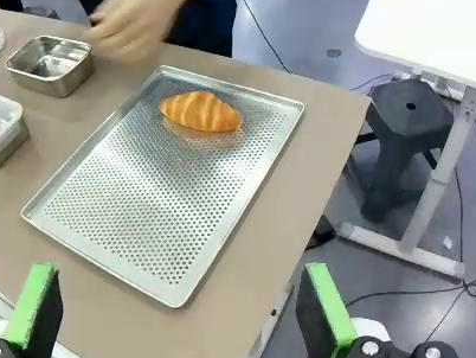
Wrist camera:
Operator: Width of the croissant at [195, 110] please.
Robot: 0.06 metres.
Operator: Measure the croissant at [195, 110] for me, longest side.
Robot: 0.13 metres.
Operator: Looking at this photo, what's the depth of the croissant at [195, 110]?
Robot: 0.70 metres.
